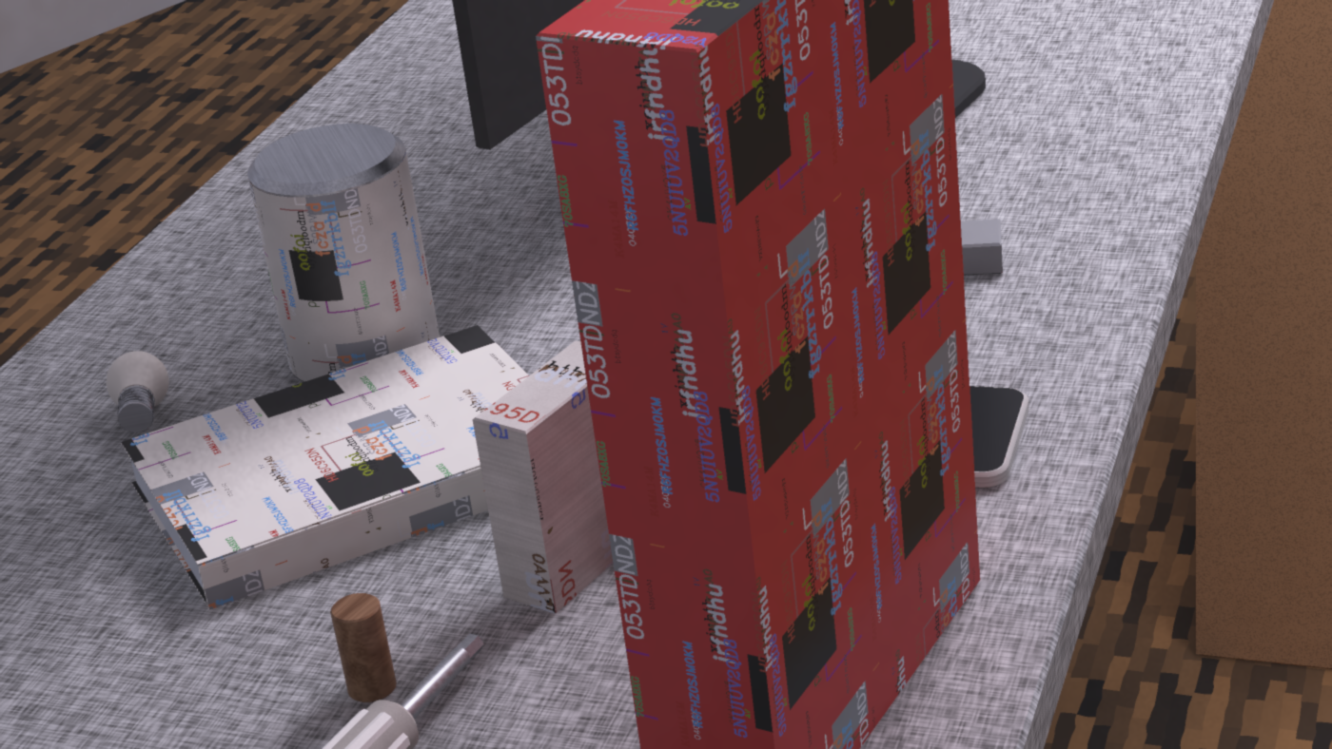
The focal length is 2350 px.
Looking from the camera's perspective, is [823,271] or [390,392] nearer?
[823,271]

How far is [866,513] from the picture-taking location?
2.676ft

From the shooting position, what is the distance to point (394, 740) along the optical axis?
33.56 inches

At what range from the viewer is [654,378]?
0.726 m

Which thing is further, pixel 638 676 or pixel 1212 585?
pixel 1212 585

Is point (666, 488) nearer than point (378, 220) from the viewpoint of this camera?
Yes

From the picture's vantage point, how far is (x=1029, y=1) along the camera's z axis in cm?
145.8

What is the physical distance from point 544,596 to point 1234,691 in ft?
4.934

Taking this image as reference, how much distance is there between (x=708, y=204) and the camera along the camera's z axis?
2.238 feet

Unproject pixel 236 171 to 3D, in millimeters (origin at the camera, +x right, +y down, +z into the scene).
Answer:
(-249, -118, 1364)

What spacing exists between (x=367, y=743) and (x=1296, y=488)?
1542 mm

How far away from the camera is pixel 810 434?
0.764 meters

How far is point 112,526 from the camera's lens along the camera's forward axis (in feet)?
3.400

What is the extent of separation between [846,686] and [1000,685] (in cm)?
7.5

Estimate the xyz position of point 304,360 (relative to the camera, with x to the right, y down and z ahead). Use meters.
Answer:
(-0.171, -0.007, 1.114)

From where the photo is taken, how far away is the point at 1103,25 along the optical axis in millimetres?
1412

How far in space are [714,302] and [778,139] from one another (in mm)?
55
